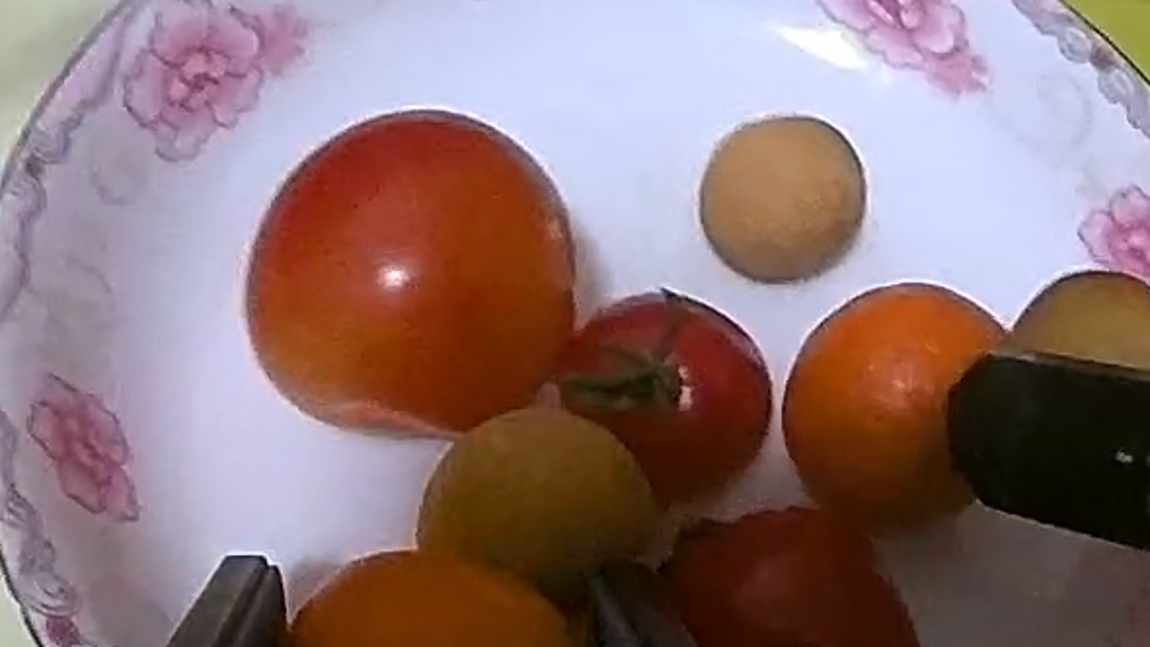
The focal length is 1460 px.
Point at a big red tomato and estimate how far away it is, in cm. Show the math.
Position in the image: (416, 252)
Edges: (248, 272), (572, 272)
Size in the image = 572 - 248 = 324 px
Actual size ~ 4.1 cm
Distance from the camera = focal length * actual size / size in the image = 1460 * 4.1 / 324 = 18.5 cm
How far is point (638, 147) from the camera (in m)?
0.234
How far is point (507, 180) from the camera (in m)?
0.185
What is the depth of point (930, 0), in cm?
23.4
